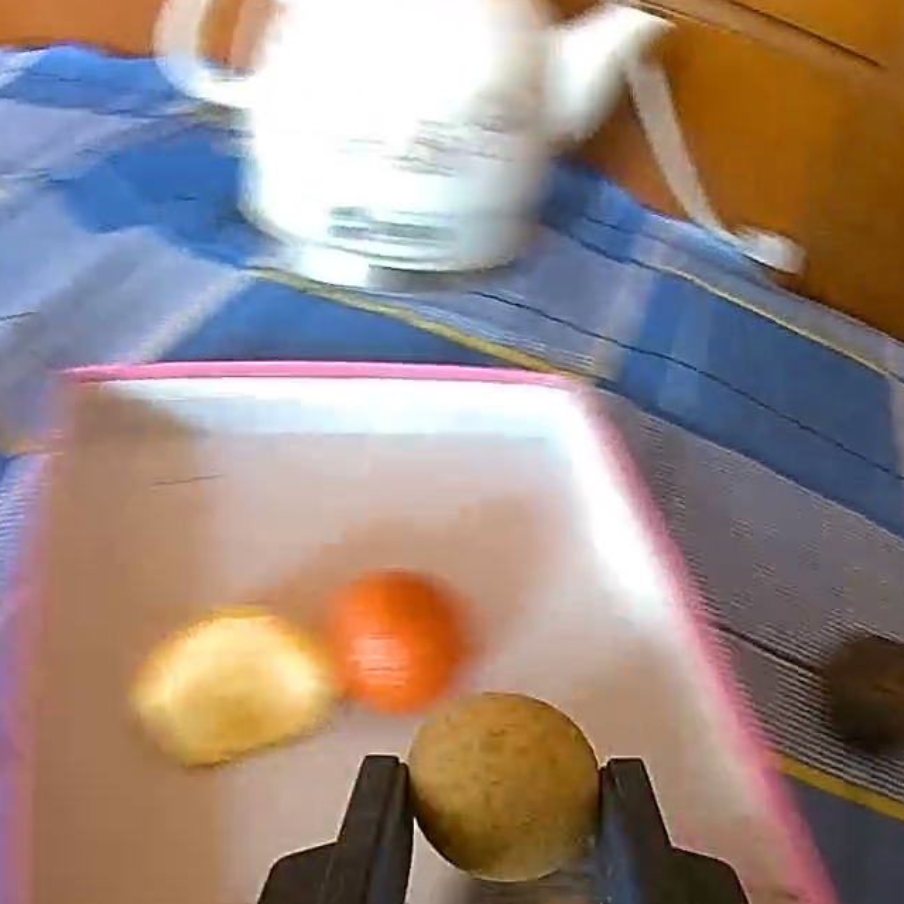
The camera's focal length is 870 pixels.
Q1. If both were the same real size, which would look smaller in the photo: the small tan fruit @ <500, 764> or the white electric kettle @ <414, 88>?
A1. the white electric kettle

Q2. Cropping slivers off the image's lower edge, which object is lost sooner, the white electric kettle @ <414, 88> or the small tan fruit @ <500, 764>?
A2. the small tan fruit

